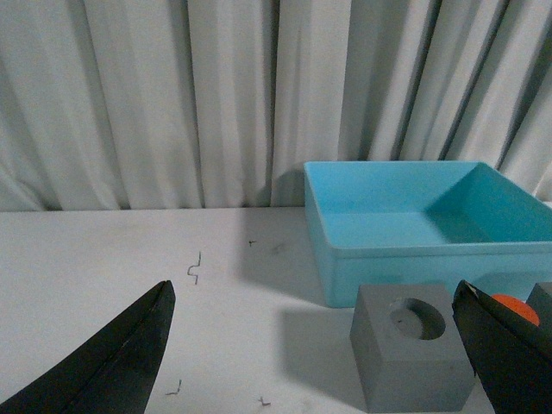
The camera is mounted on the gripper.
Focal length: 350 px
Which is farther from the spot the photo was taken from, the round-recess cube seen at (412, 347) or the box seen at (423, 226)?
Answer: box
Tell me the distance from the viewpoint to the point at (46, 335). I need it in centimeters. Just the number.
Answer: 39.6
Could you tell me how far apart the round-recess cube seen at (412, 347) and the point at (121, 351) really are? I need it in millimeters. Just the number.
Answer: 272
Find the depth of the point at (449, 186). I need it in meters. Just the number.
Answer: 0.605
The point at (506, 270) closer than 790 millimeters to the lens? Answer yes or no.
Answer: Yes.
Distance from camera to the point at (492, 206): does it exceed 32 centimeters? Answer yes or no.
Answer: Yes.
